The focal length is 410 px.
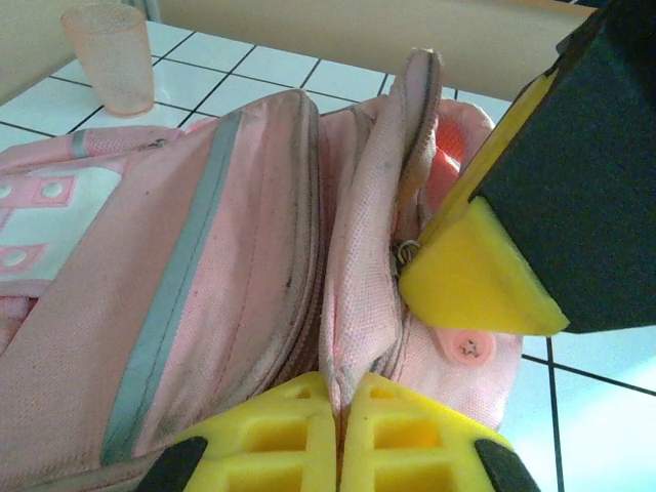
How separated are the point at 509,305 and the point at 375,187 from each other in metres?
0.041

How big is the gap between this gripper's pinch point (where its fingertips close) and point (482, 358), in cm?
4.7

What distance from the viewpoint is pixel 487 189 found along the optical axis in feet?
0.260

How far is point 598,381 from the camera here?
0.983 feet

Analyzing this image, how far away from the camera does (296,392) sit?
8.1cm

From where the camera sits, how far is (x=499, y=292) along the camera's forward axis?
0.087 m

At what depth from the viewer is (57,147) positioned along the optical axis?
0.308 meters

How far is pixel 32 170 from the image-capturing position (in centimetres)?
28.5

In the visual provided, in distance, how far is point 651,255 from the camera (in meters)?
0.073

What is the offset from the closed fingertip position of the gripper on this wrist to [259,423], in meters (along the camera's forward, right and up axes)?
(-0.023, -0.013, 0.004)

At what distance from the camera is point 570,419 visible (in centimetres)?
28.0

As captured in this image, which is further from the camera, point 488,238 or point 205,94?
point 205,94

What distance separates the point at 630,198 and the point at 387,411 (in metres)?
0.057

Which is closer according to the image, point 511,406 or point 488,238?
point 488,238

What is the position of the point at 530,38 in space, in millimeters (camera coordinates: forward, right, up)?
(542, 276, 283)

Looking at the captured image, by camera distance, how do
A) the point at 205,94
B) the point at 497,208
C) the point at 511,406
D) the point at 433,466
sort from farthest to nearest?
the point at 205,94 → the point at 511,406 → the point at 497,208 → the point at 433,466

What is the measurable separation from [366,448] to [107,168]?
0.284 m

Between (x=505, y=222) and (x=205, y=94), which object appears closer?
(x=505, y=222)

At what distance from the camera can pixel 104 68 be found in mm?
412

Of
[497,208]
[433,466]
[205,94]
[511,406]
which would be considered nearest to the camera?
[433,466]

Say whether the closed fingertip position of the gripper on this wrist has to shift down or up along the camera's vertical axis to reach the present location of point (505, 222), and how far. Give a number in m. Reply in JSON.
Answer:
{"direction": "up", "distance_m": 0.039}

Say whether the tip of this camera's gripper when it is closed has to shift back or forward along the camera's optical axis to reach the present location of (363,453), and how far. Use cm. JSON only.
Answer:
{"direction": "back", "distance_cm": 3.3}

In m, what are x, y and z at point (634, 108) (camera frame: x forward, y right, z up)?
(0.067, 0.051, 0.023)

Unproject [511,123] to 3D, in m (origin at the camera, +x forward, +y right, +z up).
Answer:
(0.104, 0.048, 0.032)

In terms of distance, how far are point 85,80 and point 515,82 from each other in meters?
0.580

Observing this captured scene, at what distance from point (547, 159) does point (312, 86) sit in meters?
0.507
